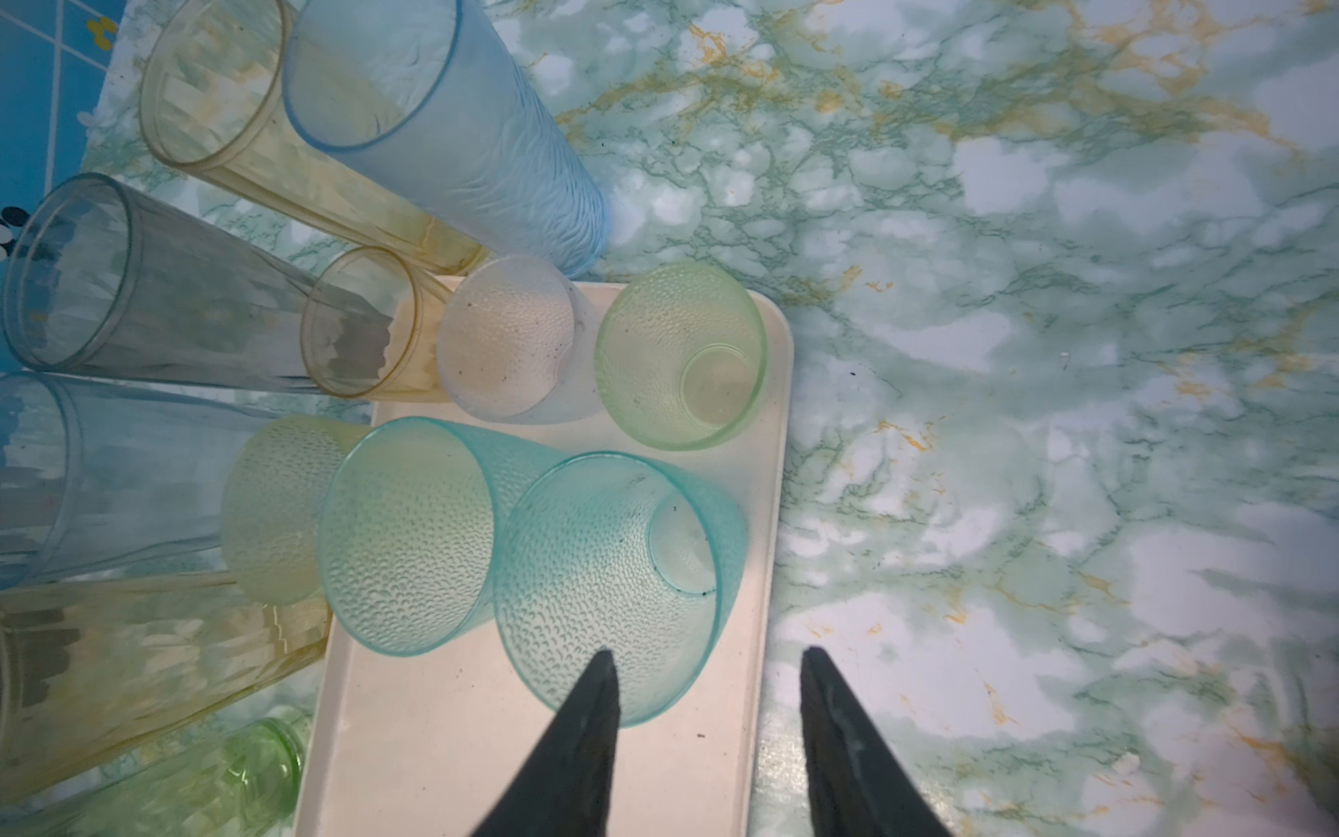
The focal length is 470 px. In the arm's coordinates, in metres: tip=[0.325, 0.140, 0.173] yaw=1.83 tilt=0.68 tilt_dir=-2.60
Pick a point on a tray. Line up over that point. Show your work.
Tray: pixel (429, 725)
Going straight down, the gripper lands at: (766, 567)
Offset right in the picture ≈ -0.208 m
Offset up in the picture ≈ -0.093 m
Picture right, in the arm's axes = (cos(yaw), sin(yaw)) = (cos(1.83), sin(1.83)) = (-0.256, 0.967)
Picture up, in the arm's axes = (-sin(yaw), cos(yaw)) = (-0.967, -0.256)
Move = offset right × picture right + offset up × picture up = -0.208 × (-0.256, 0.967) + (-0.093) × (-0.967, -0.256) = (0.143, -0.177) m
Goal = tip + move = (0.325, 0.140) + (0.143, -0.177) = (0.468, -0.037) m
Distance to move = √(0.143² + (-0.177)²) = 0.228 m
Lined up before the move (within 0.02 m)? 0.228 ≥ 0.02, so no
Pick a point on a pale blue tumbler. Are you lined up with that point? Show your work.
Pale blue tumbler: pixel (434, 146)
Going straight down, the gripper lands at: (766, 567)
Offset right in the picture ≈ -0.110 m
Offset up in the picture ≈ 0.154 m
Picture right, in the arm's axes = (cos(yaw), sin(yaw)) = (cos(1.83), sin(1.83)) = (-0.256, 0.967)
Picture up, in the arm's axes = (-sin(yaw), cos(yaw)) = (-0.967, -0.256)
Move = offset right × picture right + offset up × picture up = -0.110 × (-0.256, 0.967) + 0.154 × (-0.967, -0.256) = (-0.121, -0.146) m
Goal = tip + move = (0.325, 0.140) + (-0.121, -0.146) = (0.204, -0.006) m
Distance to move = √((-0.121)² + (-0.146)²) = 0.190 m
Lined up (within 0.02 m)? 0.190 ≥ 0.02, so no
